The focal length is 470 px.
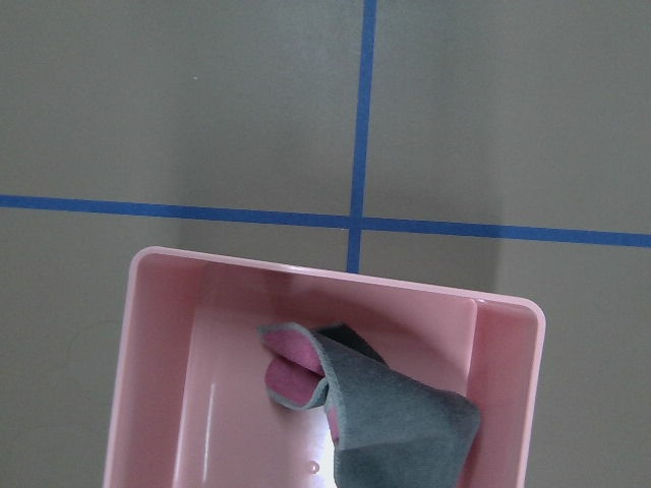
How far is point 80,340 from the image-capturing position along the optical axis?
0.391m

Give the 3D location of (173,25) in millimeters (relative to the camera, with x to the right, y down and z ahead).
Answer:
(-126, -178, 385)

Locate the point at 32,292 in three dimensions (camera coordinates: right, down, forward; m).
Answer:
(-0.247, 0.042, 0.393)

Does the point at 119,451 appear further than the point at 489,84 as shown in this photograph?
No

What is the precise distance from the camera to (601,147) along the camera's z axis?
36.7 centimetres

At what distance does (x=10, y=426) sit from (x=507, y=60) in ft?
1.665

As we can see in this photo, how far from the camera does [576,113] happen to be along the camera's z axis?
1.208ft

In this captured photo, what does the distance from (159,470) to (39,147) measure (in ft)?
0.912

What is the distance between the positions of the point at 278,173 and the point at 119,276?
0.156 metres

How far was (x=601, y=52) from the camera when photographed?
36.7 cm

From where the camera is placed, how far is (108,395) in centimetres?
39.0

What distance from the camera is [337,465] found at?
347 millimetres

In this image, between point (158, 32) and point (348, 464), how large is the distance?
371 millimetres

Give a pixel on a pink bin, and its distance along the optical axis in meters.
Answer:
[162,357], 0.332 meters

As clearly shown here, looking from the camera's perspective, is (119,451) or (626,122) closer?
(119,451)

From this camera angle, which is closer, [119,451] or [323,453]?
[119,451]

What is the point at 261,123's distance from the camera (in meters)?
0.381

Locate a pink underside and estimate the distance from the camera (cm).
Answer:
(294, 381), 35.1 cm

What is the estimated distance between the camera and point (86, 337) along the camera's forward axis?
0.390 metres
